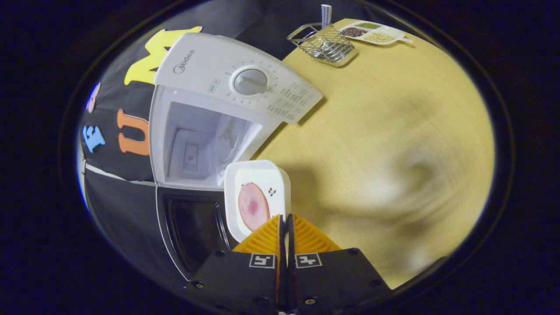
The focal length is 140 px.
which of pixel (323, 235) and the plate seen at (271, 176) does the camera see from farther away
Reply in plain English.
That's the plate seen at (271, 176).
How far does pixel (259, 168) lie from the point of view of this shot? Reply in plain English.
I'd estimate 18.7 centimeters.
distance camera the table seen at (385, 144)
Reply in plain English.
Roughly 12.3 centimeters from the viewpoint.
Please report the distance between the lens and pixel (356, 188). Reply in plain English.
It's roughly 14.2 centimeters from the lens.
